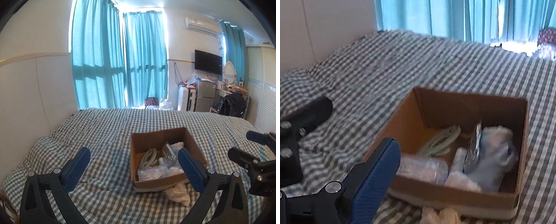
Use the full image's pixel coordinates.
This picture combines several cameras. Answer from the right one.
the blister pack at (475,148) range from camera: 377 mm
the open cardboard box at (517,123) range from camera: 387 mm
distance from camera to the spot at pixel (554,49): 1722 mm
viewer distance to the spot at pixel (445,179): 345 mm
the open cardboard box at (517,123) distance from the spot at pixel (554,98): 171 mm
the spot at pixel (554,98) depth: 470 mm
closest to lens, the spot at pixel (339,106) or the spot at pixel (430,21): the spot at pixel (339,106)
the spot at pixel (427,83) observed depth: 613 mm
